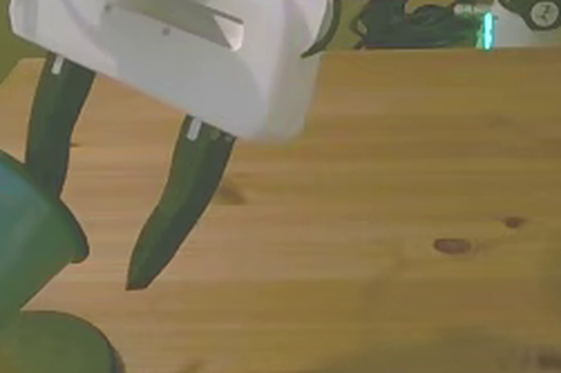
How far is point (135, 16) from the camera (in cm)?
45.7
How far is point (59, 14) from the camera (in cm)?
48.3
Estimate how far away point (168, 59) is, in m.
0.444
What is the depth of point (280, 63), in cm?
41.4
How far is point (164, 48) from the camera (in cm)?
44.6
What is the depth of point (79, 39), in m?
0.474
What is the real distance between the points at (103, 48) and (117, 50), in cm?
1.0
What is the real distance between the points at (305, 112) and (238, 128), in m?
0.035
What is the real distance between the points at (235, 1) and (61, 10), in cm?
12.0
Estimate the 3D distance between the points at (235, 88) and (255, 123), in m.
0.021
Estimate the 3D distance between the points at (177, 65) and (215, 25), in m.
0.029
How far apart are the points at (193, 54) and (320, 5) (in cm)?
7.0
